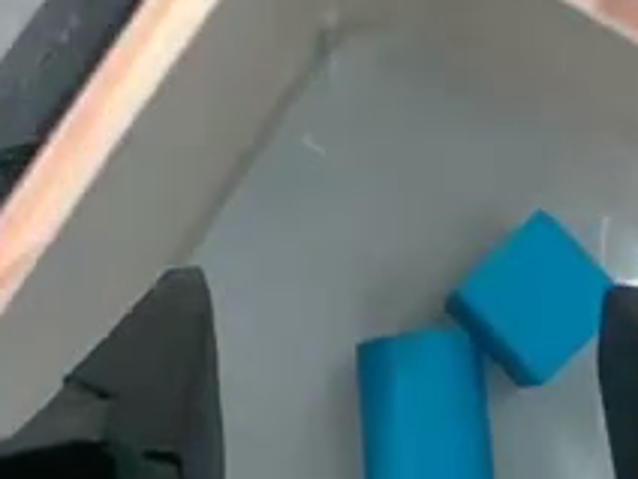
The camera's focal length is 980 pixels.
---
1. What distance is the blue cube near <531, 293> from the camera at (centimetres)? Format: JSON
{"result_cm": 22.4}
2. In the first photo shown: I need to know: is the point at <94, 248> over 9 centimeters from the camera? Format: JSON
{"result": true}
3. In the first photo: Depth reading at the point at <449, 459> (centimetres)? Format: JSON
{"result_cm": 21.9}
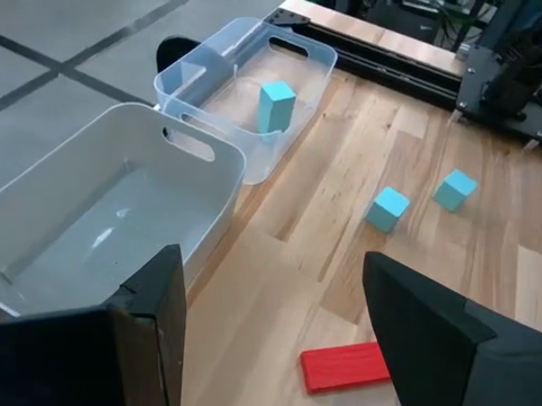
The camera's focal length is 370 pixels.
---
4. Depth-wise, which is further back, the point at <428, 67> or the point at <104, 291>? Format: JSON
{"result": "point at <428, 67>"}
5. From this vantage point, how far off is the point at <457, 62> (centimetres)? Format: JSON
{"result_cm": 61.0}
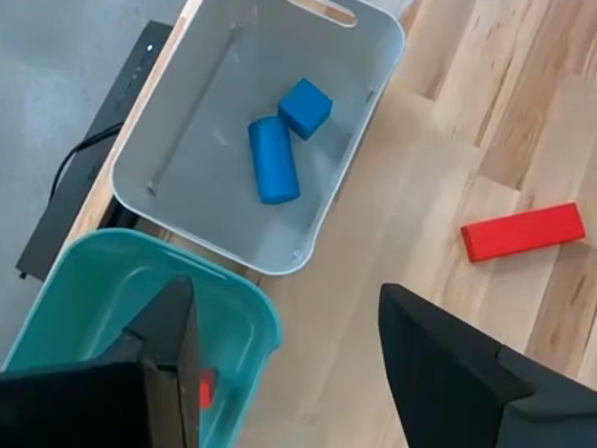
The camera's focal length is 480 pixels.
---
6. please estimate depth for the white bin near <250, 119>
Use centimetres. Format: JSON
{"result_cm": 38.2}
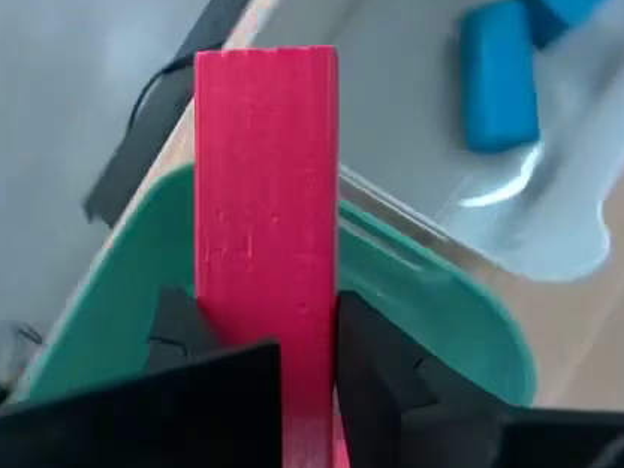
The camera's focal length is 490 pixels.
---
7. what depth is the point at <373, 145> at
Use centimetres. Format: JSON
{"result_cm": 23.8}
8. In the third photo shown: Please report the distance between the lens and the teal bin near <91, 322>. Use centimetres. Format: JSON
{"result_cm": 34.7}
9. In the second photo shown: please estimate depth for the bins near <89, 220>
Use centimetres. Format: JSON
{"result_cm": 33.8}
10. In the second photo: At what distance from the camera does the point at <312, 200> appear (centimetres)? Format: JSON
{"result_cm": 39.3}
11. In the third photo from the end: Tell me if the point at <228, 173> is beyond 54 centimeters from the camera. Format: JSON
{"result": false}
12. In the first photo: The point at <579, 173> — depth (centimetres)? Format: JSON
{"result_cm": 26.0}
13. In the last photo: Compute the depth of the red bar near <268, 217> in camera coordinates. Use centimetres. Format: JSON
{"result_cm": 9.1}
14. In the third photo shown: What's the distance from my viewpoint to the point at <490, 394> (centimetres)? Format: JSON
{"result_cm": 6.3}
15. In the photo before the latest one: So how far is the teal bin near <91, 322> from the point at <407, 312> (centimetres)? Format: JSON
{"result_cm": 31.6}
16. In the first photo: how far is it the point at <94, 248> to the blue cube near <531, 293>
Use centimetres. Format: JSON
{"result_cm": 9.7}
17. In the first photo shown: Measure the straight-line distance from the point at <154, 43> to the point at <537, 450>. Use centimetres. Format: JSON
{"result_cm": 14.9}
